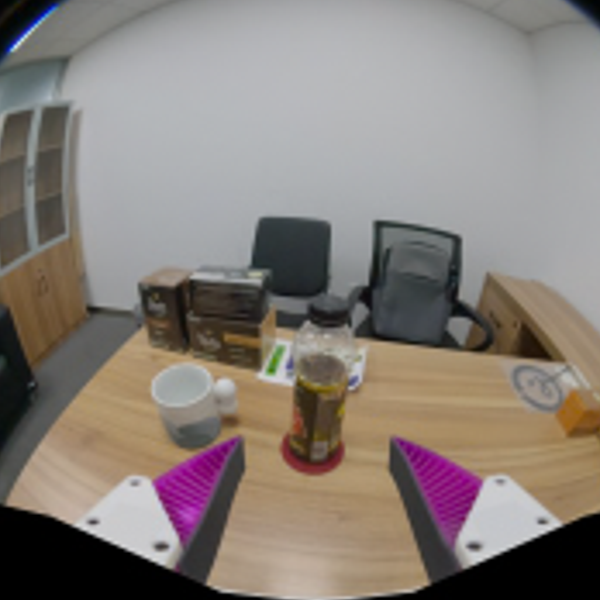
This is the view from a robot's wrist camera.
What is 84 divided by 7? 12
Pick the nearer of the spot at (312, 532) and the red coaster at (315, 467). the spot at (312, 532)
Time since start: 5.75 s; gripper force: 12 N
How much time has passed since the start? 5.75 s
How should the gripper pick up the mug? Grip it gently by its sides or handle and keep it upright so nothing spills.
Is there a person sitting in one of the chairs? No, the chairs are empty.
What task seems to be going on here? Picking up or placing a tabletop object
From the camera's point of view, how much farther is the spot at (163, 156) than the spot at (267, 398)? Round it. about 1.1 m
